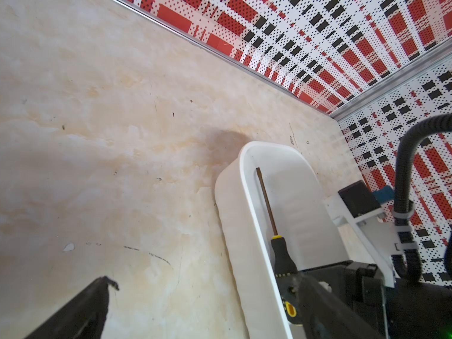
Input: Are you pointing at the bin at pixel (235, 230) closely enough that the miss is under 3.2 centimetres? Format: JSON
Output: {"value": false}
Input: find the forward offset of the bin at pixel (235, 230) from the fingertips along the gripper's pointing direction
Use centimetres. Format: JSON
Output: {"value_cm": 11.5}
